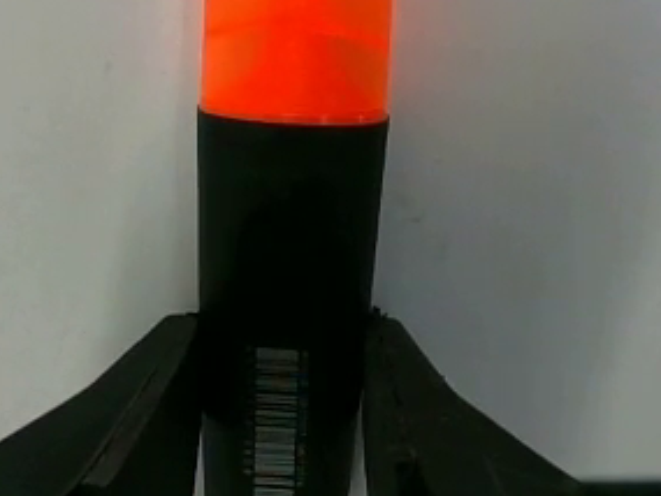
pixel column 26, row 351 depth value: 15.5 cm
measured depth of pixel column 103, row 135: 14.2 cm
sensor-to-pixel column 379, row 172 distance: 12.8 cm
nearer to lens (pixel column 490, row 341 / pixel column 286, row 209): pixel column 286, row 209
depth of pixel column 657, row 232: 14.2 cm
